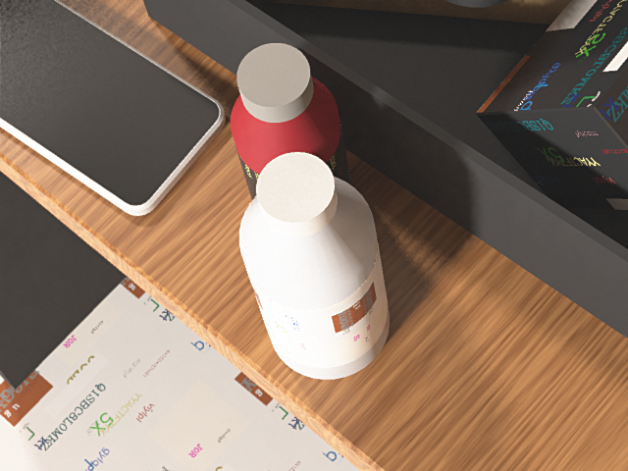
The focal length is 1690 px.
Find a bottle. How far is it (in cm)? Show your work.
Location: (315, 268)
Opposite edges: (249, 278), (379, 252)
Size in the image = √((379 - 249)² + (278 - 252)²) = 133 px
Physical size ≈ 5.4 cm
Depth = focal length × physical size / size in the image = 1690 × 5.4 / 133 = 68.6 cm
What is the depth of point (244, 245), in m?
0.676
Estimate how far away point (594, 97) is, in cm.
67.9
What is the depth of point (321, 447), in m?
1.669
